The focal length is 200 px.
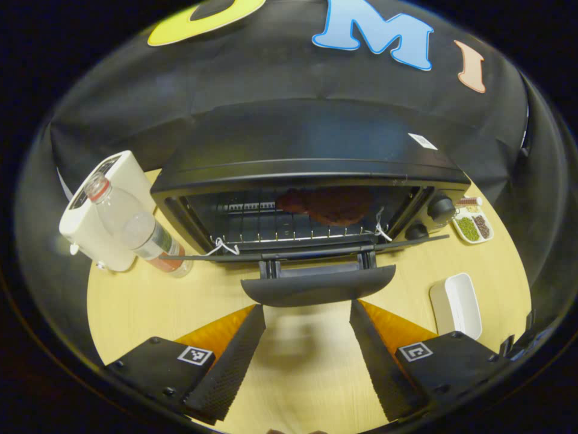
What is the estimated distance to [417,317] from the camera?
0.201 m

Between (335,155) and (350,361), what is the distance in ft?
0.911

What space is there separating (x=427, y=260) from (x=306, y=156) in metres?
0.288

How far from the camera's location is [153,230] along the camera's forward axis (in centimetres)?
19.1

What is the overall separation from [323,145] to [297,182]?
0.179ft

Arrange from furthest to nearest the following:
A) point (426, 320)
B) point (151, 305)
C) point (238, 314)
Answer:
point (151, 305) > point (426, 320) > point (238, 314)

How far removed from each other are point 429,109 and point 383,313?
27.20 inches

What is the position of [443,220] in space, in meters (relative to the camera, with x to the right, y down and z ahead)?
(0.172, 0.003, 0.165)

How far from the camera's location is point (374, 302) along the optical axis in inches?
8.95

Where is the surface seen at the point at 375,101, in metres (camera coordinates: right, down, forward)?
(0.236, -0.374, 0.411)

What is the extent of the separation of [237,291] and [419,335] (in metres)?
0.238

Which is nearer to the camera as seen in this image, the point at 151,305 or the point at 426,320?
the point at 426,320

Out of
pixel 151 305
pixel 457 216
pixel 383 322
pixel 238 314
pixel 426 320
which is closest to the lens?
pixel 383 322

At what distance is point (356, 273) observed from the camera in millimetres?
122

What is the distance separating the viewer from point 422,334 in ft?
0.223

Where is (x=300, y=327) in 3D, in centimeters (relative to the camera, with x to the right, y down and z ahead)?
(1.2, 16.5, 21.5)

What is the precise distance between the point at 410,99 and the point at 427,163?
19.06 inches

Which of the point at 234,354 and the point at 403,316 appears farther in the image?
the point at 403,316

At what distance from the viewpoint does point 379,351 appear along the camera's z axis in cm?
6.4

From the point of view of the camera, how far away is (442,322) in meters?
0.175

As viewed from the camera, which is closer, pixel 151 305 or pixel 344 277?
pixel 344 277

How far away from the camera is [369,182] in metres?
0.134

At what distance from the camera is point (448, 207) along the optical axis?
0.150 meters
